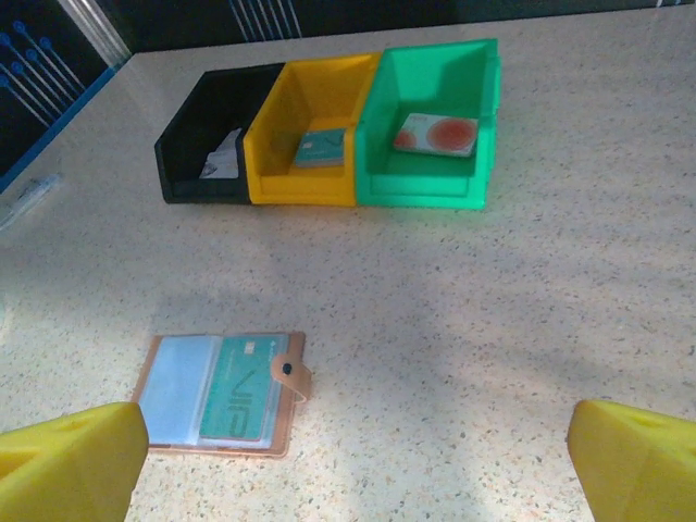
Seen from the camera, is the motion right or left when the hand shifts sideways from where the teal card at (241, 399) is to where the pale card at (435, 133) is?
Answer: right
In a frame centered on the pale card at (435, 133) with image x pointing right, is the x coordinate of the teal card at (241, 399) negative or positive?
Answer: negative
